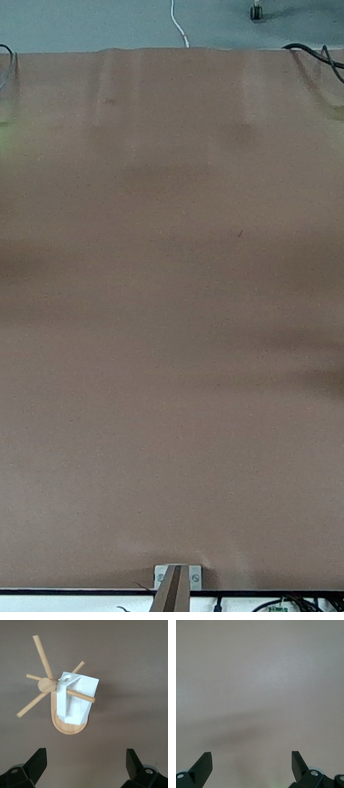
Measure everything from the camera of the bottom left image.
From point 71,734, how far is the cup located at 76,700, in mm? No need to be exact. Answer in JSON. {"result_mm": 289}
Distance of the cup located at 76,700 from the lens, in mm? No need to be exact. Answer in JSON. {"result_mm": 271}
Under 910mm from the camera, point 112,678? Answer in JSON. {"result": true}
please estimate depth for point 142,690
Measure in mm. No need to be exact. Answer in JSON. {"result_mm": 518}
